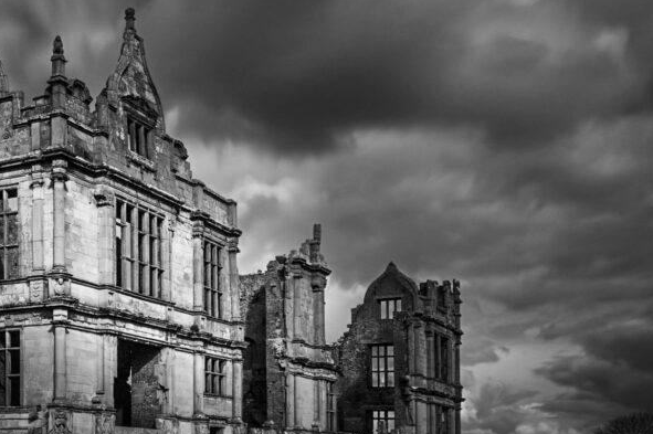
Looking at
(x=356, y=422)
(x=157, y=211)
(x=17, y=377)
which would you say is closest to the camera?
(x=17, y=377)

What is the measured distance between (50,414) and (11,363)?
2.64 m

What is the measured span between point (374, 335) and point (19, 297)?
105ft

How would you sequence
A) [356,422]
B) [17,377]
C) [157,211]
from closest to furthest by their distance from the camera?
1. [17,377]
2. [157,211]
3. [356,422]

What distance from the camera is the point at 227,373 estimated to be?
43368 millimetres

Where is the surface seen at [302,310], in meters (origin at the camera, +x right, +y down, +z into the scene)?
(-1.23, 4.72, 52.03)

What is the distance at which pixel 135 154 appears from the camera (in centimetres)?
3924

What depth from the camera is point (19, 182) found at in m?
34.4

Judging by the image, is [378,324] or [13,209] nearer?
[13,209]

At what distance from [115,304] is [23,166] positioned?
5778mm

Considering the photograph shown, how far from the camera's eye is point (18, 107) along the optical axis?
35.2 meters

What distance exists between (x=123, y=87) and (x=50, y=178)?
731 centimetres

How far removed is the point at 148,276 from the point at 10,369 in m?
6.92

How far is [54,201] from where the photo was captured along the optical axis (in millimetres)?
33926

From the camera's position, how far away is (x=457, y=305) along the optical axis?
2748 inches

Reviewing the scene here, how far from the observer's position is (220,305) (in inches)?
1737

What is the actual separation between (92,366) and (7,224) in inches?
221

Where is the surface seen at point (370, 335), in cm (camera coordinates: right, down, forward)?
(263, 712, 6267)

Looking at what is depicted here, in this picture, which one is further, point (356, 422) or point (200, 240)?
point (356, 422)

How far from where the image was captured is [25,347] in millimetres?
33338

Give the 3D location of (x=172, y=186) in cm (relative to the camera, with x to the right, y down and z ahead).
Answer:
(-621, -125, 4154)

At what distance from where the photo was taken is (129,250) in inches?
1479

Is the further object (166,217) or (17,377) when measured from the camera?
(166,217)
